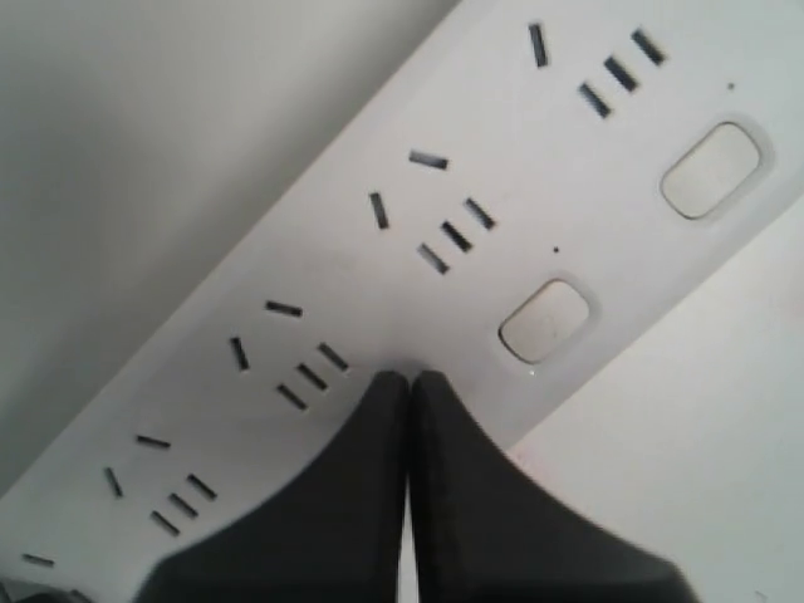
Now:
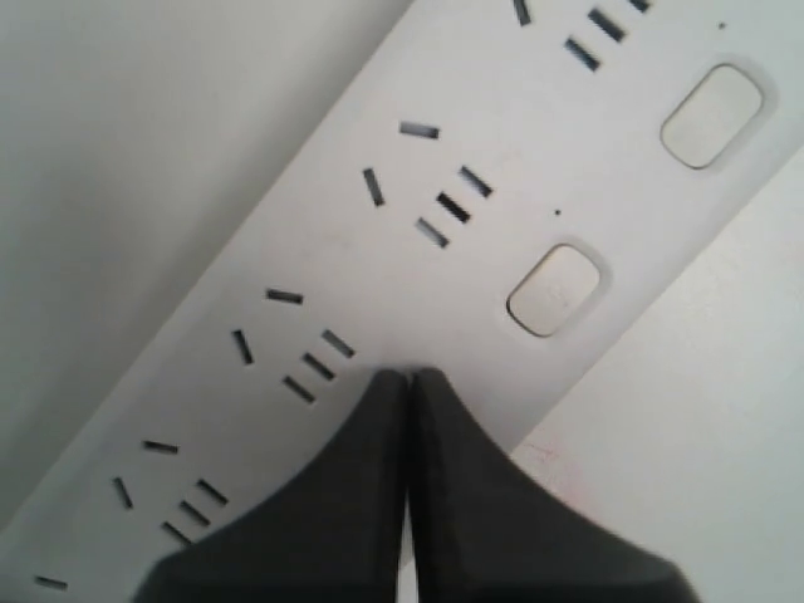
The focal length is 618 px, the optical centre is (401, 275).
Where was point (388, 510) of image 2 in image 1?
on the gripper
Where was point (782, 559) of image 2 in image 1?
[724, 551]
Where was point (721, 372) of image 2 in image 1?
[685, 392]
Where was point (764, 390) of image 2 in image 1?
[719, 409]
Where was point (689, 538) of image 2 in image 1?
[648, 528]
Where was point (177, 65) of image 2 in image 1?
[251, 105]
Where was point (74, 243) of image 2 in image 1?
[148, 247]
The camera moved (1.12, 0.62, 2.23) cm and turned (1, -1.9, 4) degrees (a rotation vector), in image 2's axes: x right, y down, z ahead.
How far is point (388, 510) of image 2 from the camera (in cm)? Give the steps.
Match in image 1: it moves with the camera, so can't triangulate
Estimated depth: about 7.3 cm
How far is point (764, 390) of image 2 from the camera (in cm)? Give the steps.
Match in image 1: (719, 409)
Lens distortion: small
Corrected for the turn = (719, 409) rotated by (-1, 1.9, -4) degrees = (756, 399)
Disparity in y = 399 - 390 = 9 px, too small to triangulate
Estimated depth: about 12.8 cm
